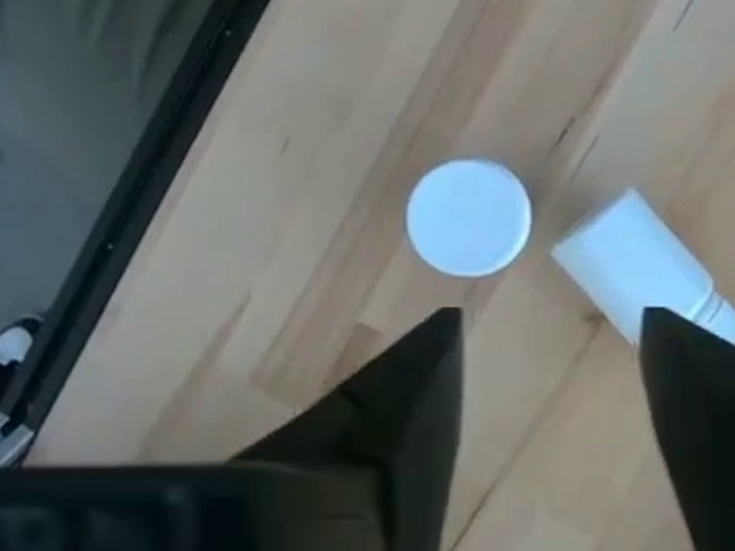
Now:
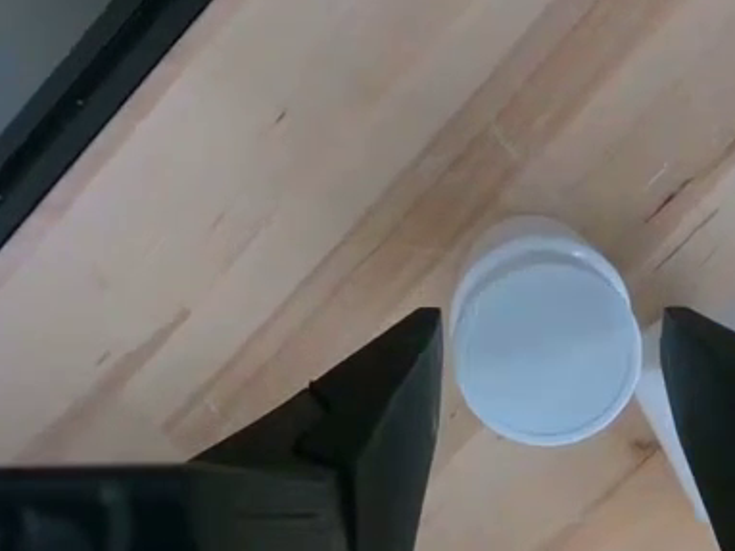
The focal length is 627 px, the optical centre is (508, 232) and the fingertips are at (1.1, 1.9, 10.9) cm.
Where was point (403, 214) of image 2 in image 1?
[380, 193]
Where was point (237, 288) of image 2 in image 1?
[280, 270]
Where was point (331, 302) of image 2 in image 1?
[346, 265]
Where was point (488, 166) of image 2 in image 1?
[431, 145]
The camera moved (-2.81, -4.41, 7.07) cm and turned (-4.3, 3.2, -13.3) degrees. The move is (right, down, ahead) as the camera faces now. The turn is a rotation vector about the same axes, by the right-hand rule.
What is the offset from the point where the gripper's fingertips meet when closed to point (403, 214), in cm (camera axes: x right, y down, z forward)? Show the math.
Match in image 1: (380, 193)
Lens distortion: small
Without the rotation = (380, 193) rotated by (4.3, -3.2, 13.3) degrees = (360, 112)
Parallax in y = 112 − 214 = -102 px
Pixels from centre = 112 − 232 = -120 px
Depth = (focal length × move down − pixels from centre × move ahead) ÷ parallax = (627 × (-4.41) − (-120) × 7.07) ÷ (-102) = (-2765.07 − (-848.4)) ÷ (-102) = -1916.67 ÷ (-102) = 18.8 cm
Right of the camera = (x − centre x) × depth ÷ focal length = (403 − 508) × 18.8 ÷ 627 = -3.1 cm
Down from the camera = (y − centre y) × depth ÷ focal length = (214 − 232) × 18.8 ÷ 627 = -0.5 cm
From the fingertips = (right, down, depth) − fingertips = (-3.1, -0.5, 18.8) − (1.1, 1.9, 10.9) = (-4.2, -2.4, 7.9) cm
Is that point where the fingertips would close? no
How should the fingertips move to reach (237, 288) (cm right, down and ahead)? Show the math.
Match in image 1: (280, 270)
Lens distortion: small
Without the rotation = (280, 270) rotated by (4.3, -3.2, 13.3) degrees = (242, 165)
Parallax in y = 165 − 288 = -123 px
Pixels from centre = 165 − 232 = -67 px
Depth = (focal length × move down − pixels from centre × move ahead) ÷ parallax = (627 × (-4.41) − (-67) × 7.07) ÷ (-123) = (-2765.07 − (-473.69)) ÷ (-123) = -2291.38 ÷ (-123) = 18.6 cm
Right of the camera = (x − centre x) × depth ÷ focal length = (237 − 508) × 18.6 ÷ 627 = -8.0 cm
Down from the camera = (y − centre y) × depth ÷ focal length = (288 − 232) × 18.6 ÷ 627 = 1.7 cm
From the fingertips = (right, down, depth) − fingertips = (-8.0, 1.7, 18.6) − (1.1, 1.9, 10.9) = (-9.1, -0.2, 7.7) cm
Is that point where the fingertips would close? no
